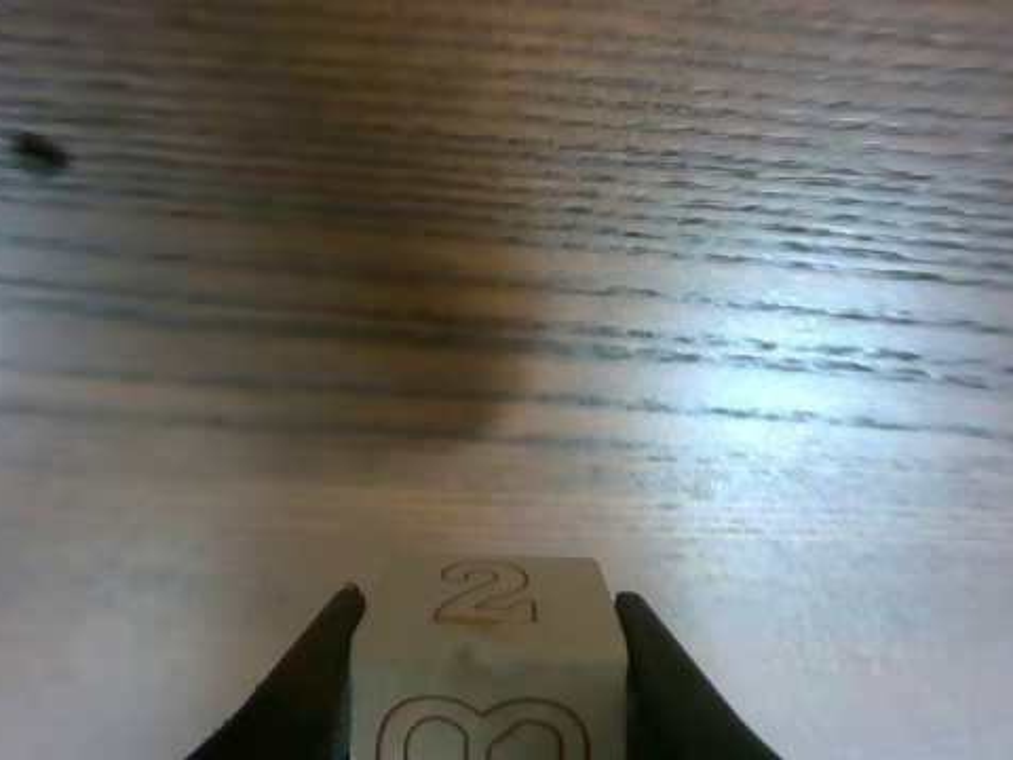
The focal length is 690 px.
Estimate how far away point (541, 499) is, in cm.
12.6
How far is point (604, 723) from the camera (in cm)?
7.2
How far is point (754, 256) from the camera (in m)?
0.096
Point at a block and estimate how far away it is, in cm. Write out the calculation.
Position in the image: (488, 647)
Opposite edges: (351, 658), (625, 658)
Size in the image = 625 − 351 = 274 px
Real size ≈ 2.9 cm
Depth = focal length × real size / size in the image = 690 × 2.9 / 274 = 7.3 cm
